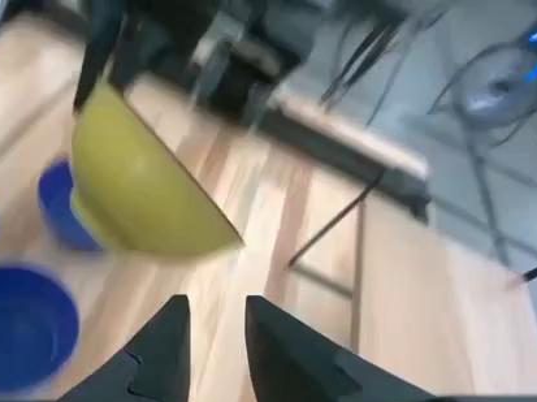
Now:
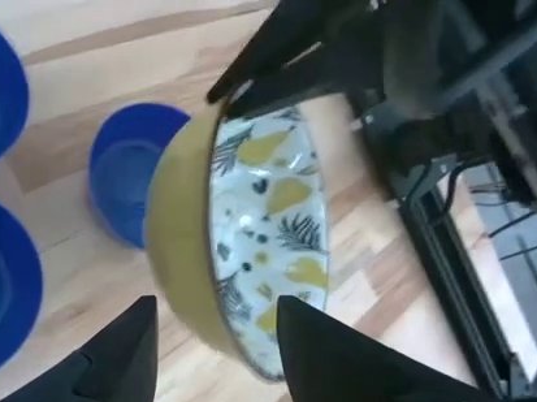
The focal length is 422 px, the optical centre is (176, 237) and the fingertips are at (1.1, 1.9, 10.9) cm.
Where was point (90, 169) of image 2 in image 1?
[49, 219]
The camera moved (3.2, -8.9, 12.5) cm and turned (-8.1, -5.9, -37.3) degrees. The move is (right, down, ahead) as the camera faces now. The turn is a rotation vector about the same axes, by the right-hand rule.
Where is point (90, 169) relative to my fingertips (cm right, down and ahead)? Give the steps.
Match in image 1: (49, 219)
Lens distortion: small
Without the rotation = (49, 219) rotated by (8.1, 5.9, 37.3) degrees = (145, 103)
Parallax in y = 103 - 169 = -66 px
Pixels from centre = 103 - 237 = -134 px
Depth = (focal length × move down - pixels from centre × move ahead) / parallax = (422 × (-8.9) - (-134) × 12.5) / (-66) = (-3755.8 - (-1675)) / (-66) = -2080.8 / (-66) = 31.5 cm
Right of the camera = (x - centre x) × depth / focal length = (90 - 176) × 31.5 / 422 = -6.4 cm
Down from the camera = (y - centre y) × depth / focal length = (169 - 237) × 31.5 / 422 = -5.1 cm
From the fingertips = (right, down, depth) - fingertips = (-6.4, -5.1, 31.5) - (1.1, 1.9, 10.9) = (-7.5, -7.0, 20.6) cm
Would the fingertips close on that exact spot? no
